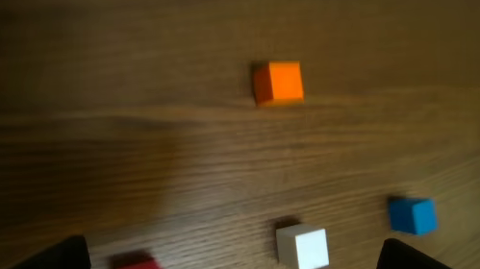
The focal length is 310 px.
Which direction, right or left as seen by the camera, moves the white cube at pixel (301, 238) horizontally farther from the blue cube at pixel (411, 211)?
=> Left
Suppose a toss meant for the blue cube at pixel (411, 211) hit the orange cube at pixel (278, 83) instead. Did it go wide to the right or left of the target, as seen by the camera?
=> Left
